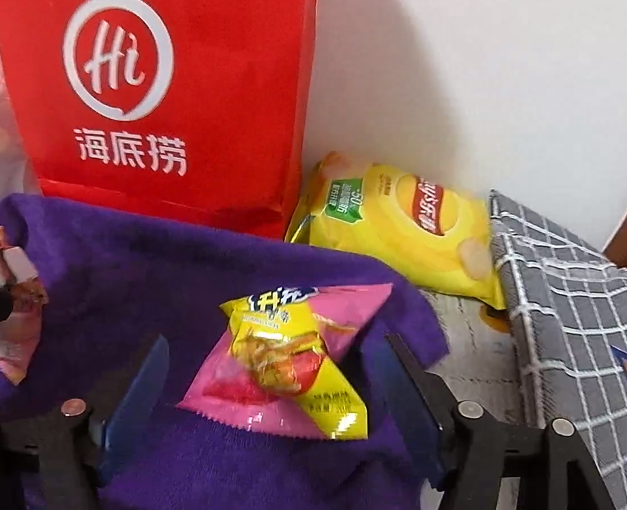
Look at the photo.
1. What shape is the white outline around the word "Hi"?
A circle
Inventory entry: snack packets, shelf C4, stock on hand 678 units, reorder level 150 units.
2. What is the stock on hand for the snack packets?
678 units
3. How far does the camera sit from the pink-and-yellow snack packet near (293, 361)? Roughly is fine. Tell me briefly.
Maybe 15 centimetres.
4. Measure how far the tall red paper bag near (163, 49) and the spot at pixel (503, 91) are from each other. Roughly is fine. Tell me briefly.
My estimate is 29 centimetres.
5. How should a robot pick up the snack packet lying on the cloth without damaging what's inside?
Grip it gently, without squeezing hard
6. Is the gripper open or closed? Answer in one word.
Open
